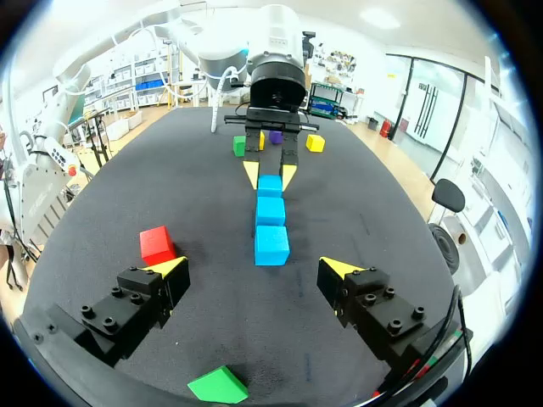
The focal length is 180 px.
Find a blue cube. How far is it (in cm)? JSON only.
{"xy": [272, 250], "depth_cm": 15.7}
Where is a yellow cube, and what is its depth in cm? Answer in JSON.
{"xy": [316, 142], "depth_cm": 37.1}
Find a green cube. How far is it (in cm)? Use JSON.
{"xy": [240, 139], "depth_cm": 32.2}
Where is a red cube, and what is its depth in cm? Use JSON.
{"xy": [155, 242], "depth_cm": 14.3}
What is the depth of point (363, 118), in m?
3.974
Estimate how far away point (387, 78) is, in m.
3.040
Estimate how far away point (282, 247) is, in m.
0.159
